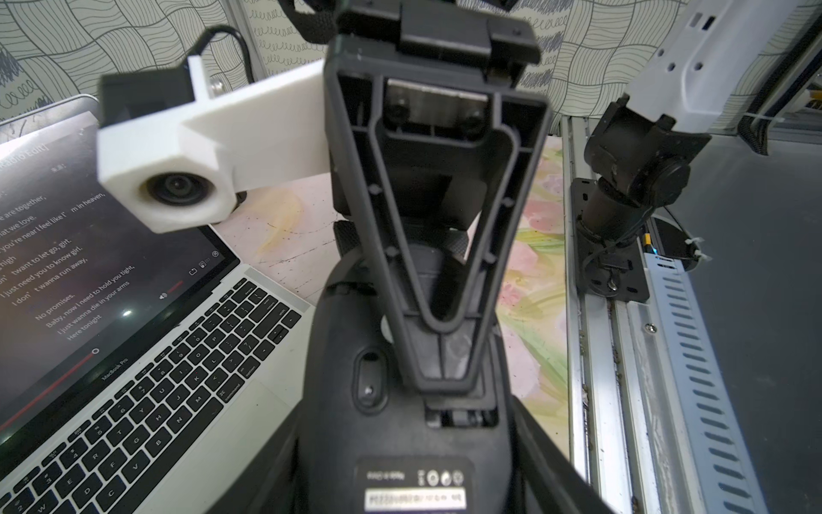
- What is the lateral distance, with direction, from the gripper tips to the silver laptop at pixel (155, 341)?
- Left 265 mm.
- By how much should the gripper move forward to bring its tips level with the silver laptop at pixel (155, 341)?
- 170 mm.
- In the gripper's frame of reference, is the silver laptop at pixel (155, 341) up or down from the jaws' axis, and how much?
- Down 131 mm.
